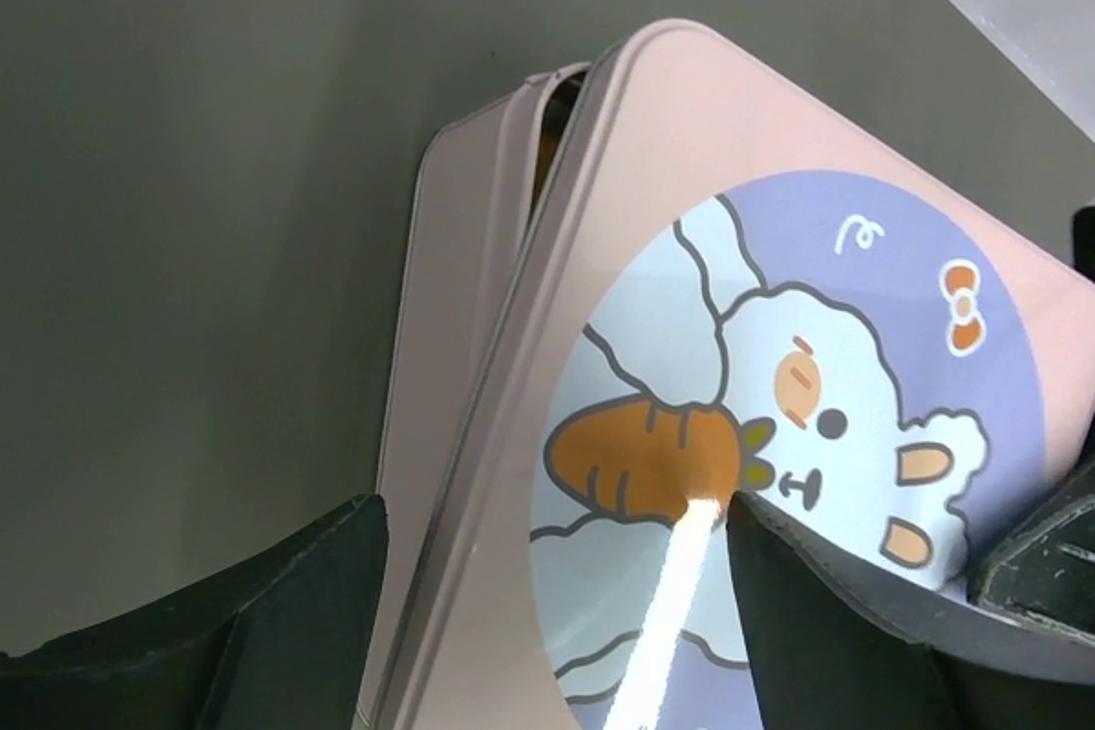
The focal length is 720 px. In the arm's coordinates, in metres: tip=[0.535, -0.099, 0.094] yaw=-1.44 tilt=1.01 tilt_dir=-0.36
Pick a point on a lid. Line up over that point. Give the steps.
Lid: at (757, 304)
Where the gripper would land: (554, 512)
Offset right in the picture: about 0.043 m
Offset up in the picture: about 0.044 m
Picture right, in the arm's axes = (cos(yaw), sin(yaw)) = (cos(-1.44), sin(-1.44)) = (0.130, -0.991)
Picture up, in the arm's axes = (-sin(yaw), cos(yaw)) = (0.991, 0.130)
Move = offset right * picture right + offset up * picture up = 0.043 * (0.130, -0.991) + 0.044 * (0.991, 0.130) = (0.049, -0.037) m
Goal = tip + move = (0.535, -0.099) + (0.049, -0.037) = (0.584, -0.136) m
Length of the move = sqrt(0.049^2 + (-0.037)^2) = 0.061 m
Lined up before moving (within 0.02 m)? 0.061 >= 0.02, so no
